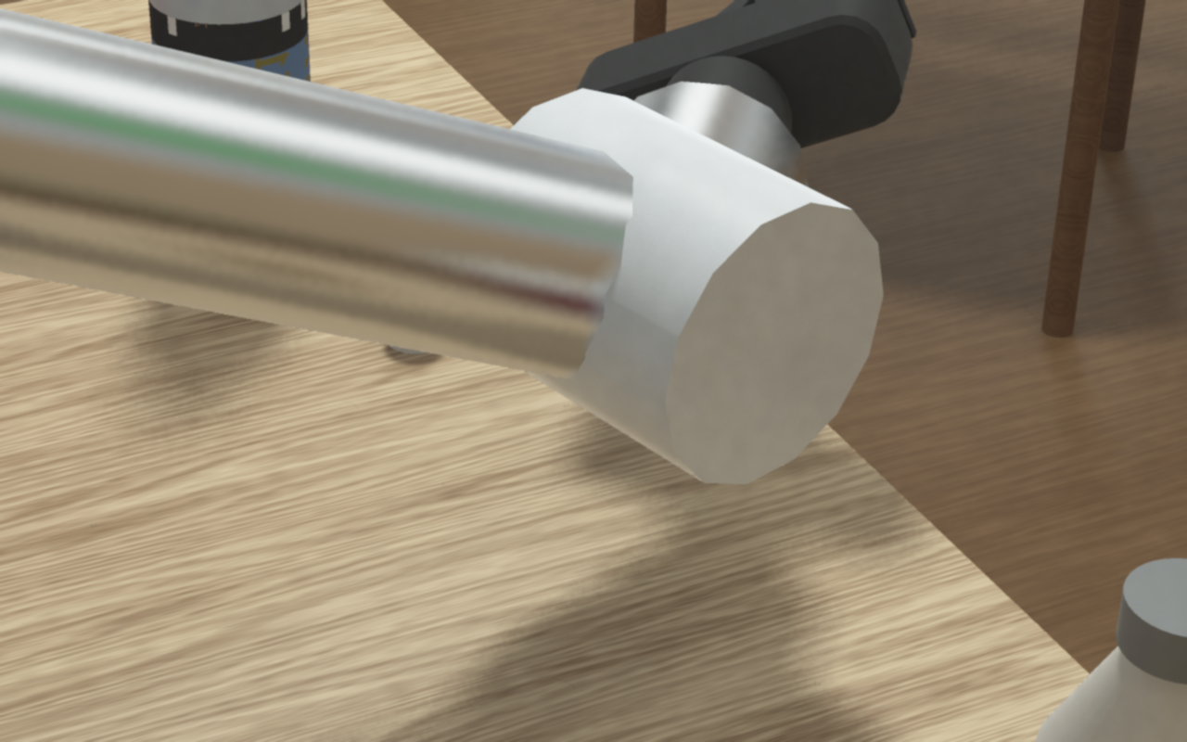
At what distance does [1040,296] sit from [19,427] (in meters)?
1.48

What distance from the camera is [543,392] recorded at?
0.94 m

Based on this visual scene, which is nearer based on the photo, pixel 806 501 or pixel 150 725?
pixel 150 725

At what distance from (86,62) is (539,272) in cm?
13.9

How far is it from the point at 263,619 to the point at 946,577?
22.7 centimetres

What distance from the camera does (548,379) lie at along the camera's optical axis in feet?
2.51

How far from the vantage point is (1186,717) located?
0.56m

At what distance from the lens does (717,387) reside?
0.72 m

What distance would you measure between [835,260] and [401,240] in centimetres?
13.2

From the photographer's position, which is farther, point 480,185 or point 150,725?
point 150,725

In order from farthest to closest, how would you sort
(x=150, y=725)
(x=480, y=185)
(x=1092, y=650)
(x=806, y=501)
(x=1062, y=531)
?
(x=1062, y=531) → (x=1092, y=650) → (x=806, y=501) → (x=150, y=725) → (x=480, y=185)

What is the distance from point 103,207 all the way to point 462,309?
0.354 feet

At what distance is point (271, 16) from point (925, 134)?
5.441ft

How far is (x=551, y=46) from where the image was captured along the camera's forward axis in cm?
269.5

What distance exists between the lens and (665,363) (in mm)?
707

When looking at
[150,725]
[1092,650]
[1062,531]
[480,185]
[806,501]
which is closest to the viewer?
[480,185]

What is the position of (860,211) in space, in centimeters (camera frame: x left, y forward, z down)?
(-25.4, 238.8, -15.1)

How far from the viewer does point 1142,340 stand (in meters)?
2.19

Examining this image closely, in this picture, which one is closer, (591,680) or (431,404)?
(591,680)

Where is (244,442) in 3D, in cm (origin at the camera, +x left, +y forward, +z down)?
(12.6, 90.3, 2.6)

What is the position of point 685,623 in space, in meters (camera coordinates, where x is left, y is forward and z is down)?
(-0.030, 0.817, 0.082)

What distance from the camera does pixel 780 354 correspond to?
2.420 feet

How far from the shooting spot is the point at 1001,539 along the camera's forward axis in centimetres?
193.6
